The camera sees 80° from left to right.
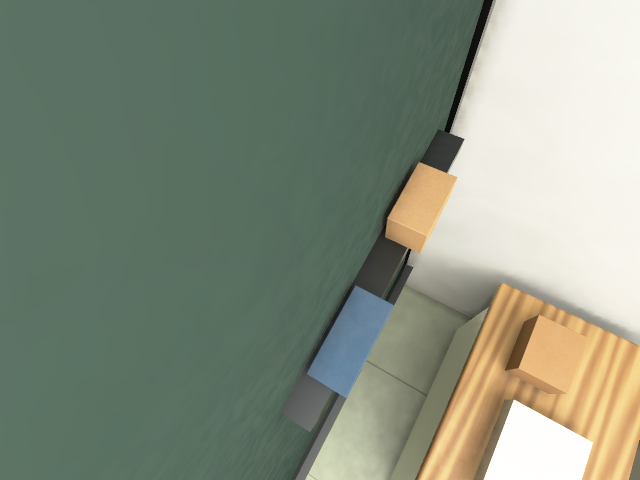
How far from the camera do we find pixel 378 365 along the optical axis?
1978 mm

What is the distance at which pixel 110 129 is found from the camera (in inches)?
4.52

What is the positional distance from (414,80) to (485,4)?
0.289 metres

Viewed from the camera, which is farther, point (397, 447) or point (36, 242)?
point (397, 447)

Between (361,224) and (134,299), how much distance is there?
374mm

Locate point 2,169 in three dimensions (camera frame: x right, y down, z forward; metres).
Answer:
(-0.078, -0.017, 0.093)

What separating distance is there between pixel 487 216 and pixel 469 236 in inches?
6.63

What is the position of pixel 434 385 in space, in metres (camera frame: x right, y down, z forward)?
(0.554, 0.704, 1.833)

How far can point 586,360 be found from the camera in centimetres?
120.3

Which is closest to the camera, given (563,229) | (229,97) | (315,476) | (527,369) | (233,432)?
(229,97)

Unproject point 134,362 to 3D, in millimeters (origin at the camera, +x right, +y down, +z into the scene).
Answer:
(-88, 58, 180)

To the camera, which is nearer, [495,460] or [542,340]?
[495,460]

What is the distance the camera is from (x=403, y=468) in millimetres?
1582

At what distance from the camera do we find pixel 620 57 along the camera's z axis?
59.2 centimetres

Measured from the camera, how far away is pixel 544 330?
113.8 centimetres

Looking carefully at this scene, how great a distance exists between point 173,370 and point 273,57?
17.7cm

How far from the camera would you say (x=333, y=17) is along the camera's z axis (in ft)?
0.664

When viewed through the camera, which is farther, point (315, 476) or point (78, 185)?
point (315, 476)

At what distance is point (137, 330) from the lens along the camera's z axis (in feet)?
0.562

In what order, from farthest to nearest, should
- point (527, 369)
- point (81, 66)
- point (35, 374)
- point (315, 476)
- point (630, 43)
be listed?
point (315, 476), point (527, 369), point (630, 43), point (35, 374), point (81, 66)

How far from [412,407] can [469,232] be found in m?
1.052

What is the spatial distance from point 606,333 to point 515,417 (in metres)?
0.440

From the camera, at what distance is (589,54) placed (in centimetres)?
61.2
